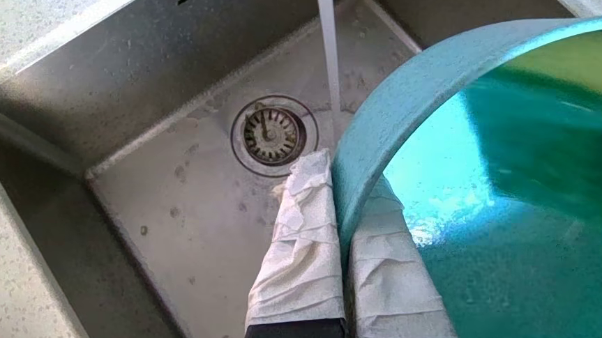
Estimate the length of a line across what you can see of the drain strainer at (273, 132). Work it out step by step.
Physical span ≈ 11.4 cm
Edges: (241, 162), (304, 105)
Span in pixels = √((304 − 241)² + (162 − 105)²) = 85 px
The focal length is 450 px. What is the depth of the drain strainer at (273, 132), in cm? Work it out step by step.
Distance = focal length × physical span ÷ span in pixels = 450 × 11.4 ÷ 85 = 60.4 cm
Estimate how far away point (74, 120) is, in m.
0.51
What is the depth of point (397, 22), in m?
0.63
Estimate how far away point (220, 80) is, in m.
0.61
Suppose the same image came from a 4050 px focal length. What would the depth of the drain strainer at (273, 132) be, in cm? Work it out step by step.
Distance = focal length × physical span ÷ span in pixels = 4050 × 11.4 ÷ 85 = 543.2 cm
